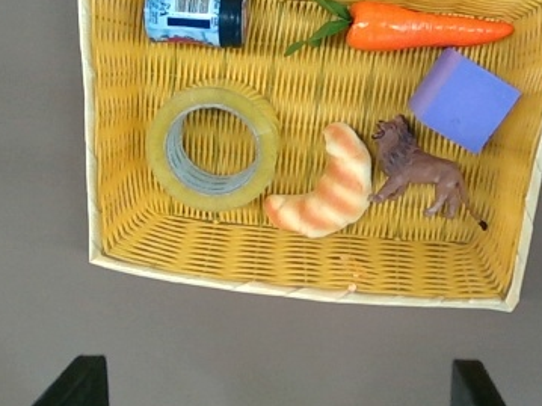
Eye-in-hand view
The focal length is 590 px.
[request] Would a gripper starting at the right edge of the image have more or less risk of hitting the yellow basket at pixel <399, 257> than one at the left edge?
[reply] More
[request] If the two vertical halves of the frame changed places, would the part of the yellow basket at pixel <399, 257> be found to the right of the centre line?
[reply] No
[request] To back off from the tape, should the gripper head right or left in the camera's view?
[reply] Right
